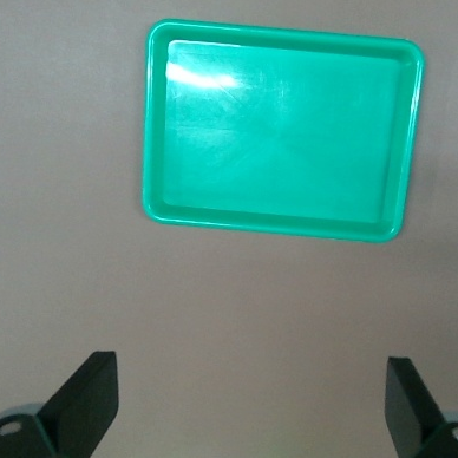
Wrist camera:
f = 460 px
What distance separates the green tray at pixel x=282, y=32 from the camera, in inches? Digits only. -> 21.6
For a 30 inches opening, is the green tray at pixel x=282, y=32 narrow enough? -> yes
